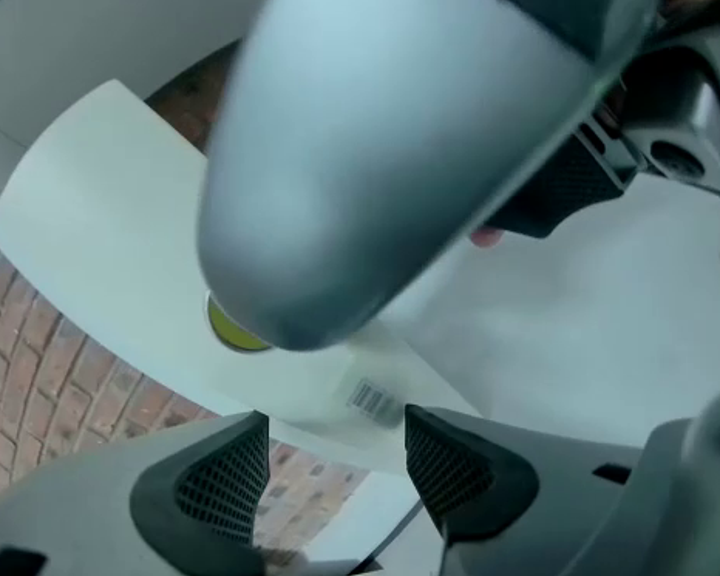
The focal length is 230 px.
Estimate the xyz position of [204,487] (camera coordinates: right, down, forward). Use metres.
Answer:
(-0.030, 0.040, 0.032)

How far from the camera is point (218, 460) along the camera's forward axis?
37mm

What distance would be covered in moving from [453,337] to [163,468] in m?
0.304

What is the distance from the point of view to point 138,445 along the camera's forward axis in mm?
31

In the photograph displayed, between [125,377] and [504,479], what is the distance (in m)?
0.462

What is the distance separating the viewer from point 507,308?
0.265 m

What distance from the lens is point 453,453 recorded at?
0.154ft

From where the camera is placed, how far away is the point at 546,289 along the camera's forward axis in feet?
0.799

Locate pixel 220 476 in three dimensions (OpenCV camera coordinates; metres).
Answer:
(-0.030, 0.042, 0.037)

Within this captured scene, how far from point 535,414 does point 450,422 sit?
209 mm

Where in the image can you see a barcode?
(370, 399)

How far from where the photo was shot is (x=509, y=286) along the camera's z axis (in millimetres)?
280

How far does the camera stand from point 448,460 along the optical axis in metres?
0.048

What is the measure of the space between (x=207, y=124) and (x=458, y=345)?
19.46 inches

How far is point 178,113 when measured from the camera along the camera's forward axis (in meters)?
0.256

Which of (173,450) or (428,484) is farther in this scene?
(428,484)
